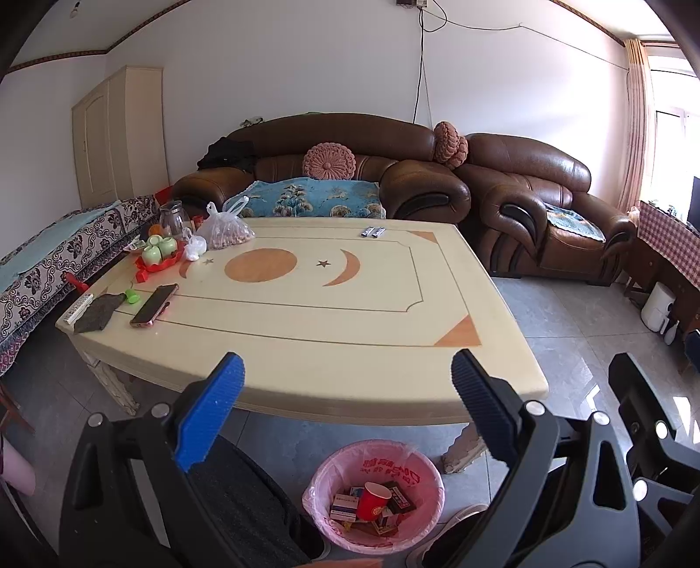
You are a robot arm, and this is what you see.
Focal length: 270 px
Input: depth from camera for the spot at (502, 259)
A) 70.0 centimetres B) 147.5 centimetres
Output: B
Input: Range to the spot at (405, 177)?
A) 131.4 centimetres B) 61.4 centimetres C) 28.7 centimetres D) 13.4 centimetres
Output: A
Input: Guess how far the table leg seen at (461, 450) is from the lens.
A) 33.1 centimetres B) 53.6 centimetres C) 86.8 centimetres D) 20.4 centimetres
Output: B
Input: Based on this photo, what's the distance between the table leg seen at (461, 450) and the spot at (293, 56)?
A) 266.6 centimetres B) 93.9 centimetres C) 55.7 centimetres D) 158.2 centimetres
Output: A
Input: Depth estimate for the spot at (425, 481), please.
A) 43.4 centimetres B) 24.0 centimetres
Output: A
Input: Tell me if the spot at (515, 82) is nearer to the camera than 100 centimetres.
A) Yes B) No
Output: B
